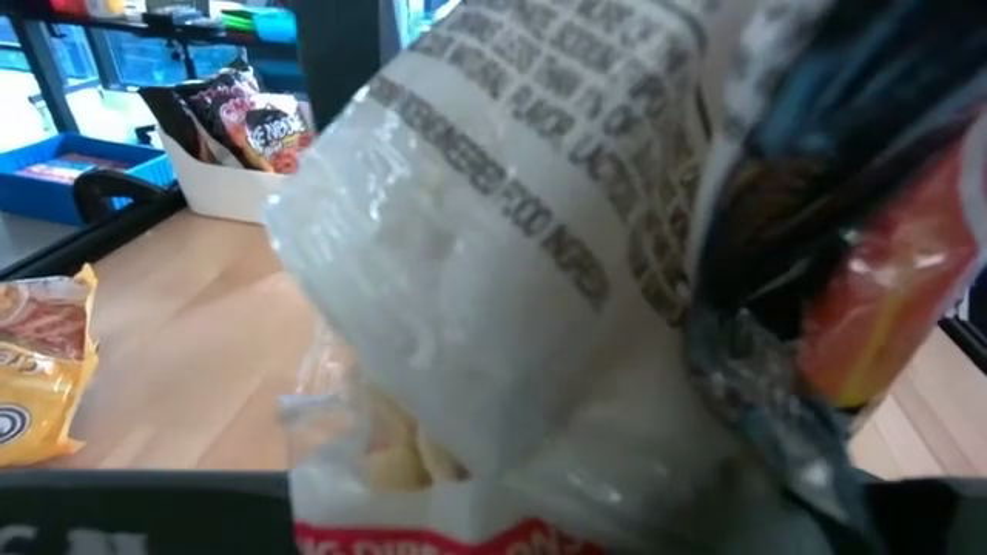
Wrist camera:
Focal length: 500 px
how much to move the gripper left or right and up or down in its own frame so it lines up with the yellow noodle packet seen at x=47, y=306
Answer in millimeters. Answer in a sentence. The in-plane displacement from the gripper axis to the yellow noodle packet seen at x=47, y=306 amounts to 266mm to the left and 52mm down.
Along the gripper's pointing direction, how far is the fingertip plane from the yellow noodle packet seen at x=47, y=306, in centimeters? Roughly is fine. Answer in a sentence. The yellow noodle packet seen at x=47, y=306 lies ahead of the gripper tips, along the gripper axis, by 16cm.
